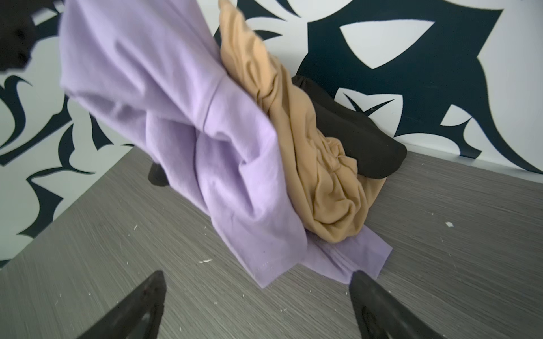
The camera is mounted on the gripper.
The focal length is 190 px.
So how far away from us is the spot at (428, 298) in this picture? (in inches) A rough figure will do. 9 inches, roughly.
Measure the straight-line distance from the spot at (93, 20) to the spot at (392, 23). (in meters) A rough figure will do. It comes to 0.34 meters.
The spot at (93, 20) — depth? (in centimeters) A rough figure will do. Close to 11 centimeters.
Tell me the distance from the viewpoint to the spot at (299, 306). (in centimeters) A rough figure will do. Looks like 25 centimeters.
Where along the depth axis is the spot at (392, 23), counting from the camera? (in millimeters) Estimated at 264 millimeters.
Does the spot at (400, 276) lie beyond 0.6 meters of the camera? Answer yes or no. no
